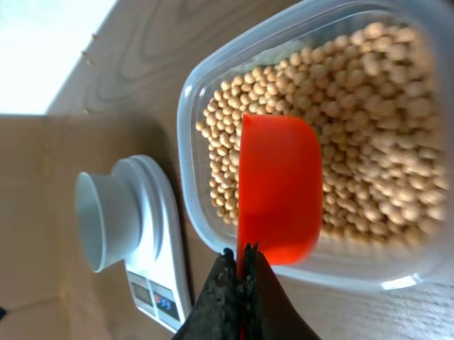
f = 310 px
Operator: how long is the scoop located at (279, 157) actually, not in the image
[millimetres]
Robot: 57 millimetres.
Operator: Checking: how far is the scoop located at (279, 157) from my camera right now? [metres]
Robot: 0.110 metres.
